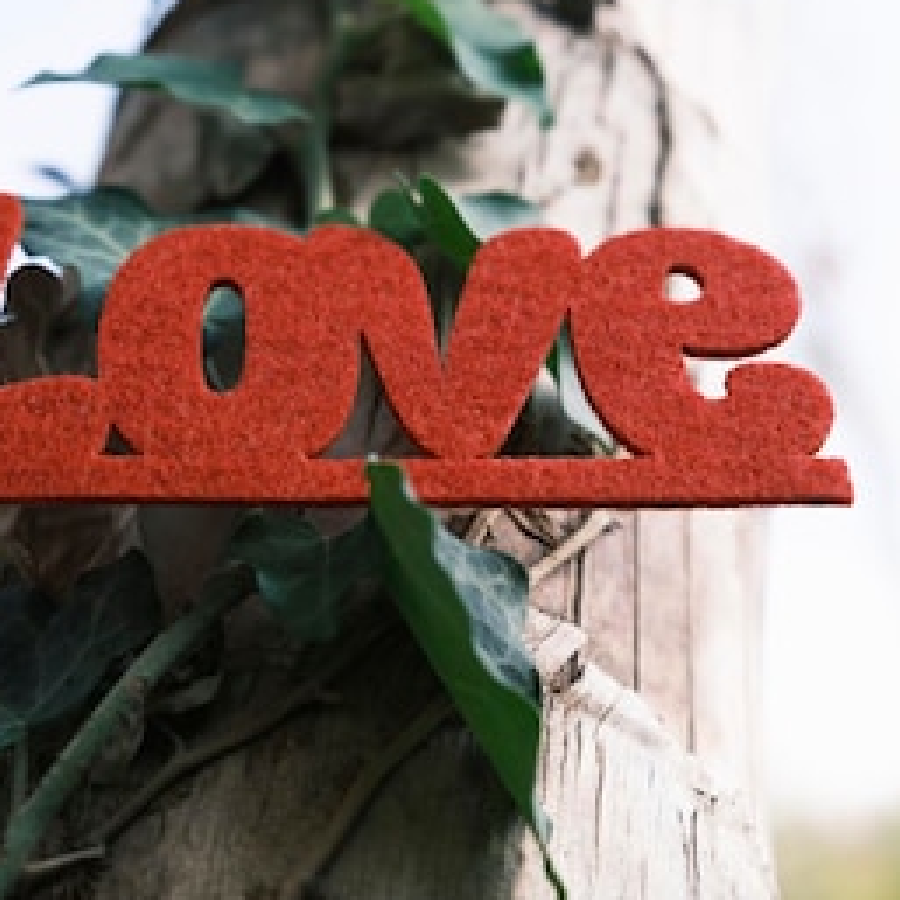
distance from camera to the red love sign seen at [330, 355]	243 millimeters
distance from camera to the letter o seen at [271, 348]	244 millimeters
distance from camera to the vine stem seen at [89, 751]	222 millimeters
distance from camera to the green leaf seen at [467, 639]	206 millimeters
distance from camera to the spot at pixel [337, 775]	222 millimeters
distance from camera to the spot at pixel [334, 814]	217 millimeters
